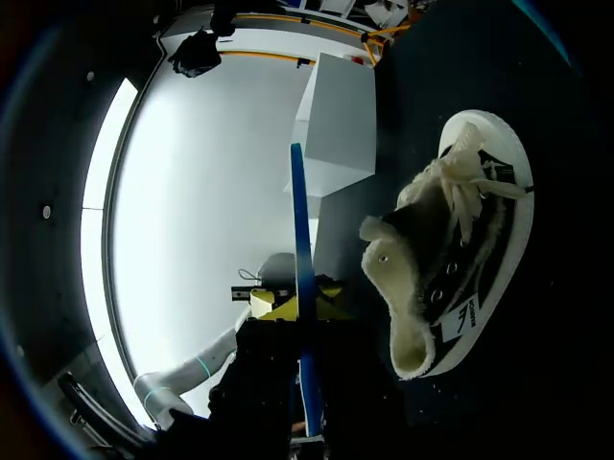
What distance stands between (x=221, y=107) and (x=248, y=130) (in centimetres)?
37.6

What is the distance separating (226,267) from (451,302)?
5.221ft

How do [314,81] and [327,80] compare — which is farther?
[314,81]

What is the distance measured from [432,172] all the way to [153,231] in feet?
6.122

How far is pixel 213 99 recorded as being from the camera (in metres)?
1.412

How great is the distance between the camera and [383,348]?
257 millimetres

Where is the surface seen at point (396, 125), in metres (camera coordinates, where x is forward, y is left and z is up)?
(0.296, -0.154, 0.179)

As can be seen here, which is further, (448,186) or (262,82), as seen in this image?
(262,82)

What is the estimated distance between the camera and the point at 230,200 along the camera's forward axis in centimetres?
148.7

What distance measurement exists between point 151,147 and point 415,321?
2093mm

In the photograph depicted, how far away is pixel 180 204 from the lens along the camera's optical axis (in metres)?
1.401

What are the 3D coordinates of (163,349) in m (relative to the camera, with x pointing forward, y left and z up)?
(1.253, 1.339, -1.125)

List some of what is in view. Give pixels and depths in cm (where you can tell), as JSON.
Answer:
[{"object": "shoe", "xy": [451, 268], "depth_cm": 9.8}, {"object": "insole", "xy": [302, 240]}]

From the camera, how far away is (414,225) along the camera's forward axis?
0.106 meters

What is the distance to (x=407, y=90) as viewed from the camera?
0.257 meters

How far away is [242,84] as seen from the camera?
1.452m

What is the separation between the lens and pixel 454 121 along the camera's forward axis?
4.62 inches

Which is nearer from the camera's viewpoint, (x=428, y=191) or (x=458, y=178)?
(x=458, y=178)
